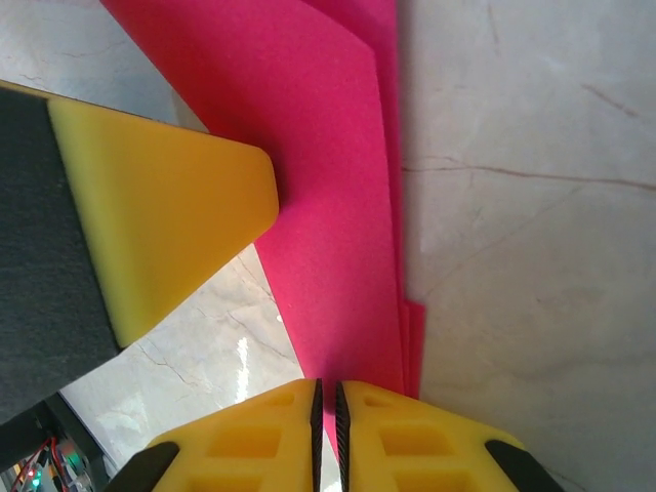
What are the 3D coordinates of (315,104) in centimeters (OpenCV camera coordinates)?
(-0.1, -2.5, 6.9)

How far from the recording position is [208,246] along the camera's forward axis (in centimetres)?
6.8

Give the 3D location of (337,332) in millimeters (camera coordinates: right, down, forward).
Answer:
(3, 18, 85)

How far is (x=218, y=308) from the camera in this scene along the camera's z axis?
0.12 meters

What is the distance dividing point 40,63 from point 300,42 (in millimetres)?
129

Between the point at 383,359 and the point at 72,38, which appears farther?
the point at 72,38

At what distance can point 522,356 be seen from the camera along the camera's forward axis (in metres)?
0.06

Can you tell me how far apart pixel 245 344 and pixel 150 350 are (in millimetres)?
71

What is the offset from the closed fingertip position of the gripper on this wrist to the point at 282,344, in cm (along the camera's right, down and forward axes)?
(-1.2, -1.0, 1.1)

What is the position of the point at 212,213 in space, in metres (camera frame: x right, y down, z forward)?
(-0.019, -0.006, 0.068)

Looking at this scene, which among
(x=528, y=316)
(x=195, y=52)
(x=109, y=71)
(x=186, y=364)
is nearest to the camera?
(x=528, y=316)

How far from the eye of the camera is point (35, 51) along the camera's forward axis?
0.471ft

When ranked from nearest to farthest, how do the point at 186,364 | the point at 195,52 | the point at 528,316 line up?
the point at 528,316
the point at 195,52
the point at 186,364

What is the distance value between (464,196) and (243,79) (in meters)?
0.05

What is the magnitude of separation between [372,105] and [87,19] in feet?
0.33

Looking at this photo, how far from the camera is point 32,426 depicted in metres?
0.32

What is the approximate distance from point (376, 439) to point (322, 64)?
0.202 ft

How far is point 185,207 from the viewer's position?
0.209 feet

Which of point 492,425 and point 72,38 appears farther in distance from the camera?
point 72,38

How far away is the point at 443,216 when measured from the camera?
0.211 feet

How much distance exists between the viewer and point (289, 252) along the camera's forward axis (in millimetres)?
87

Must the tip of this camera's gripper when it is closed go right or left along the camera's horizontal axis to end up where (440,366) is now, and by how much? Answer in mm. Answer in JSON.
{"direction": "right", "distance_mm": 20}

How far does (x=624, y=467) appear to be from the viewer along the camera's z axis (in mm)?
59

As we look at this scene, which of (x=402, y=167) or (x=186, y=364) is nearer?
(x=402, y=167)

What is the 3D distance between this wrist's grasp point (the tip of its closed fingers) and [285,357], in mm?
18

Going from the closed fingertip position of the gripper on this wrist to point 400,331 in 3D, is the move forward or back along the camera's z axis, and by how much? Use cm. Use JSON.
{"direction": "back", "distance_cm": 1.8}

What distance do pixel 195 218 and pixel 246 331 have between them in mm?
55
